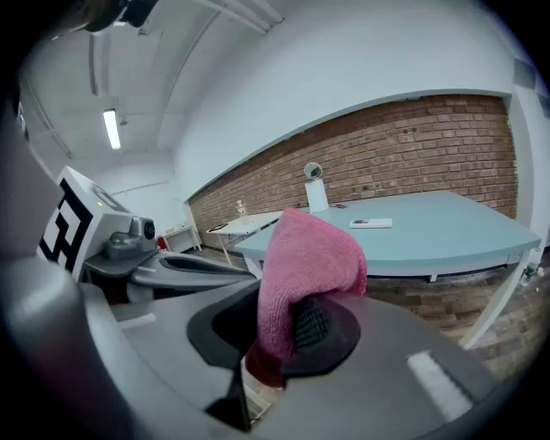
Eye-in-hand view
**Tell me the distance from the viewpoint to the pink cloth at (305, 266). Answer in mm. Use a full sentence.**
Measured from the camera, the pink cloth at (305, 266) is 84 millimeters away.

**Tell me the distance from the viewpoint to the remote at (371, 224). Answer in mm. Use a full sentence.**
Measured from the camera, the remote at (371, 224) is 415 millimeters away.

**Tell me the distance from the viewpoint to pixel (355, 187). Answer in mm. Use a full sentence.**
Measured from the camera, pixel (355, 187) is 897 millimeters away.

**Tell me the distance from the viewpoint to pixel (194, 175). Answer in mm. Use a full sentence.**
Measured from the camera, pixel (194, 175) is 2195 millimeters away.

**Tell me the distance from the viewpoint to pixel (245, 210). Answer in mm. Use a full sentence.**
Measured from the camera, pixel (245, 210) is 1112 millimeters away.

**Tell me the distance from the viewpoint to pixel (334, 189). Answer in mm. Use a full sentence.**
Measured from the camera, pixel (334, 189) is 998 millimeters away.

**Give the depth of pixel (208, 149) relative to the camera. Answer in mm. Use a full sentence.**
Looking through the camera, pixel (208, 149) is about 1691 millimeters away.

